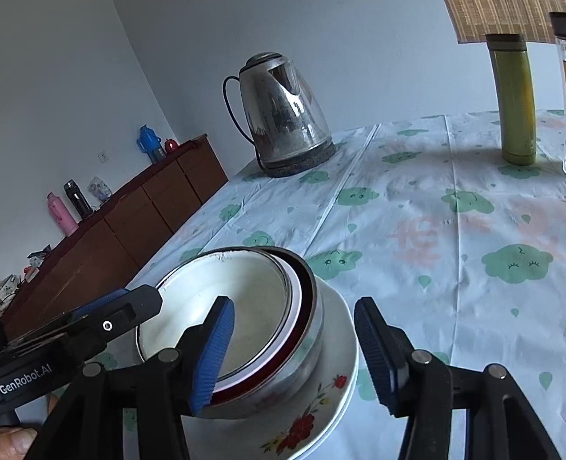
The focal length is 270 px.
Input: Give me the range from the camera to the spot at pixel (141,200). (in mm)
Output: 1865mm
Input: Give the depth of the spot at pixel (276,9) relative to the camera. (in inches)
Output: 53.8in
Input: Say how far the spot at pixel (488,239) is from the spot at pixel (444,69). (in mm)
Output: 1550mm
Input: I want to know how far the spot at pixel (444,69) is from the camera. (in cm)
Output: 118.3cm
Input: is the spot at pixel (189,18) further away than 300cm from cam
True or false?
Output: false
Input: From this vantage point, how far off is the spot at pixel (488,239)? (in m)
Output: 0.208m
